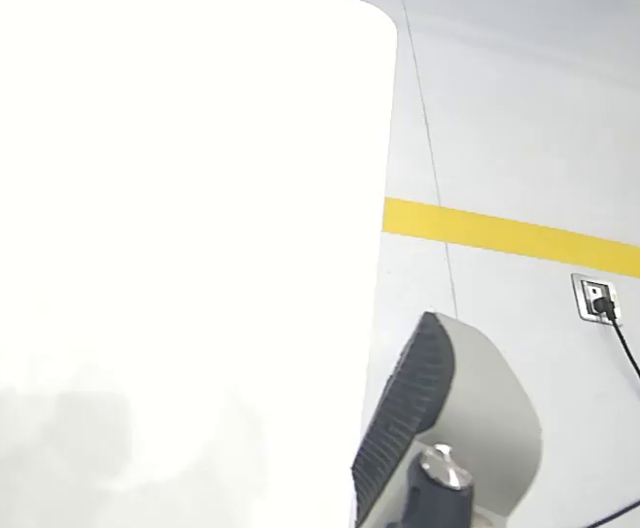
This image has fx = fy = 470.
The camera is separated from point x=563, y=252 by 123.4 cm.
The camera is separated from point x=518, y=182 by 132.1 cm.
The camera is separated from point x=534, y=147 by 141.5 cm.
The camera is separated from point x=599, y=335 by 113.9 cm.
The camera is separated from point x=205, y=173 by 28.8 cm.
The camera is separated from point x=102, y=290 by 23.1 cm.
